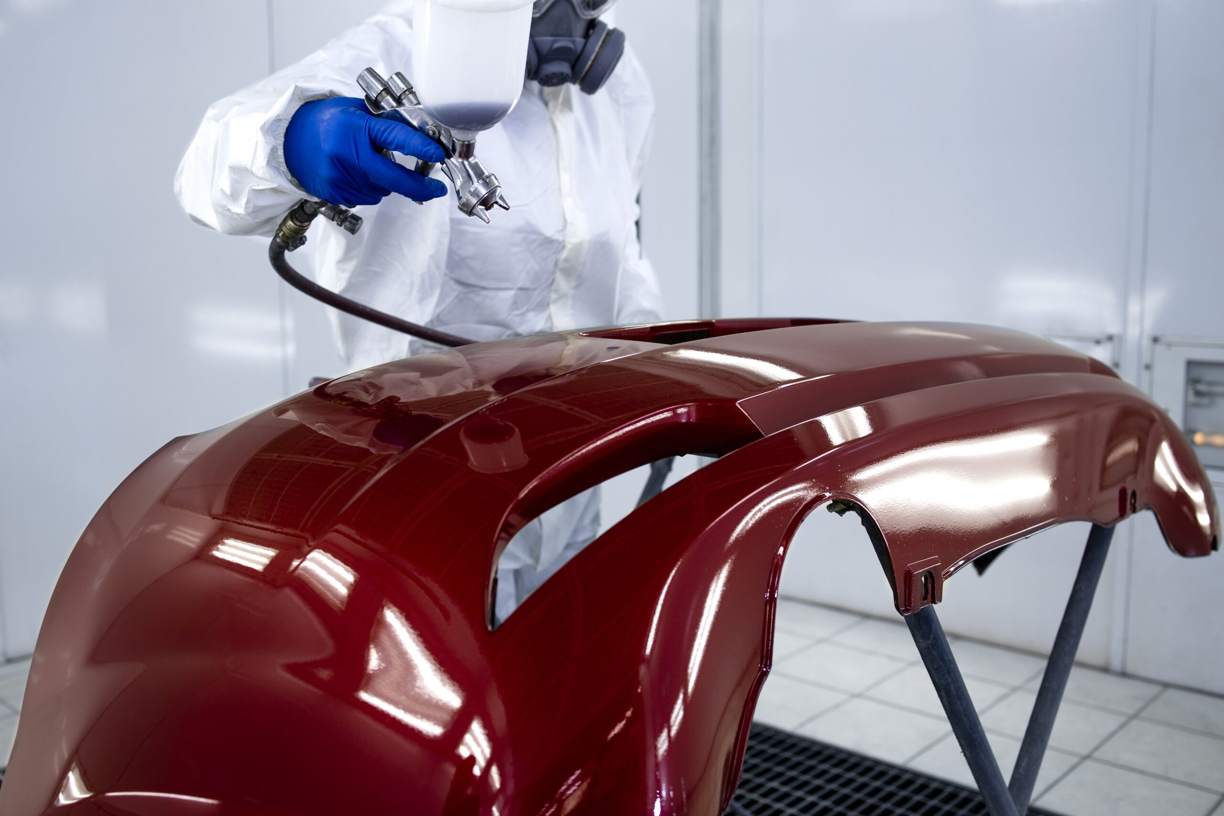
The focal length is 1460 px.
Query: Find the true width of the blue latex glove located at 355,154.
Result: roughly 0.09 metres
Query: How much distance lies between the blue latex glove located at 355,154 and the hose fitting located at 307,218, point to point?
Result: ~0.10 metres
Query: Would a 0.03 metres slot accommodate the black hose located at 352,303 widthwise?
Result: yes
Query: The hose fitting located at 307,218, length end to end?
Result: close to 0.07 metres
